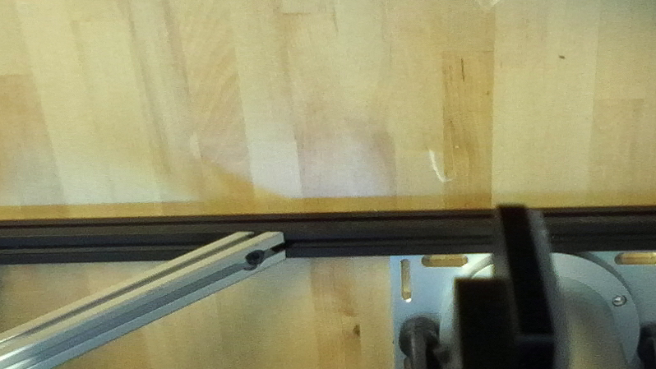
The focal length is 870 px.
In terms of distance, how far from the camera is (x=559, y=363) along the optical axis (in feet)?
0.351

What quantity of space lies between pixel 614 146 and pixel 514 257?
0.390m

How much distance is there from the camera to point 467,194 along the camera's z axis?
1.678ft

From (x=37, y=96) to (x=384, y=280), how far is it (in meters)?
0.227

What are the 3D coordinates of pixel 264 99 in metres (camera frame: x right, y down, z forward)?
(-0.034, -0.048, 0.500)

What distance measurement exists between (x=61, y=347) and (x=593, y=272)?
0.979 ft

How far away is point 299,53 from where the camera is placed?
48.6 cm

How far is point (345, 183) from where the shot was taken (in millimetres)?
518

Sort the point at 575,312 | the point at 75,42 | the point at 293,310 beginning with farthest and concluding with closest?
the point at 293,310 → the point at 75,42 → the point at 575,312

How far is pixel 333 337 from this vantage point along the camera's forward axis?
0.568 metres

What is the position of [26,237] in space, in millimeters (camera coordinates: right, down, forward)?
(-179, 33, 547)

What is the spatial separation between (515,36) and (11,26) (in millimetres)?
273

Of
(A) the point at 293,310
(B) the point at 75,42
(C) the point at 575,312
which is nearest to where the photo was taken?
(C) the point at 575,312

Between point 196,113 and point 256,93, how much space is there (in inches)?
1.46

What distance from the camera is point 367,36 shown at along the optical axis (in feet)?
1.563

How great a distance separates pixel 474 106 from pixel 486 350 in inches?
15.00

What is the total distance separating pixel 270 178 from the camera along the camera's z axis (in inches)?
20.58

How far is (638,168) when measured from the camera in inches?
19.32

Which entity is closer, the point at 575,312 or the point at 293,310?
the point at 575,312

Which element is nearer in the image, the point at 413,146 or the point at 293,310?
the point at 413,146

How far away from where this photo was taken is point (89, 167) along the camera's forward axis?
53.3cm

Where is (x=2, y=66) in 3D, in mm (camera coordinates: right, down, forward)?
(-178, -64, 510)
